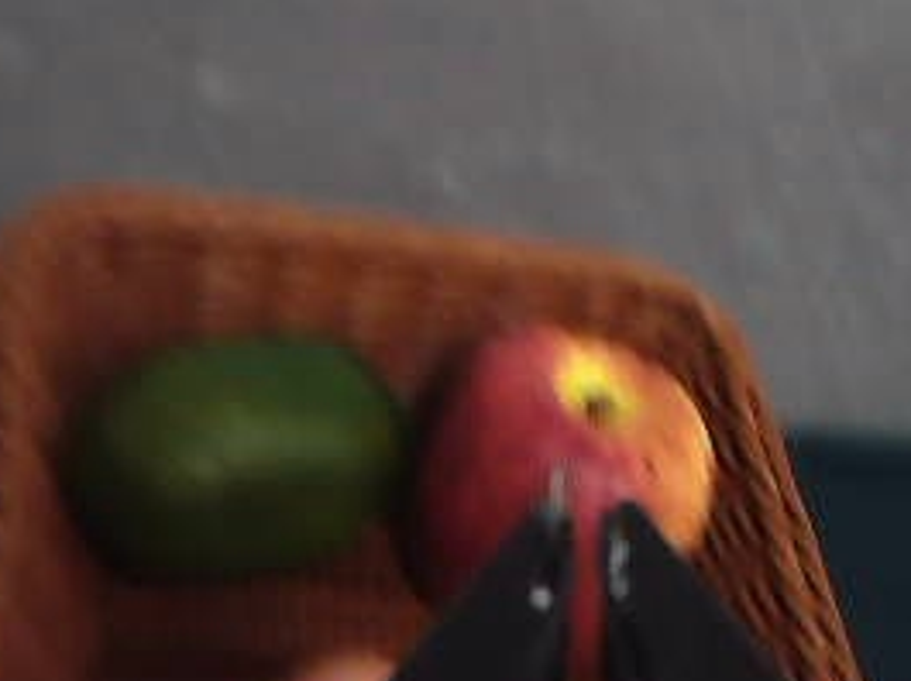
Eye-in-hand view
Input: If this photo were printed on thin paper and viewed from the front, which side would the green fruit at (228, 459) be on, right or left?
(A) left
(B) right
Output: A
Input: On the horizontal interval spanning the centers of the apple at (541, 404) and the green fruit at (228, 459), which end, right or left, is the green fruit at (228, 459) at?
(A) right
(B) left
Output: B
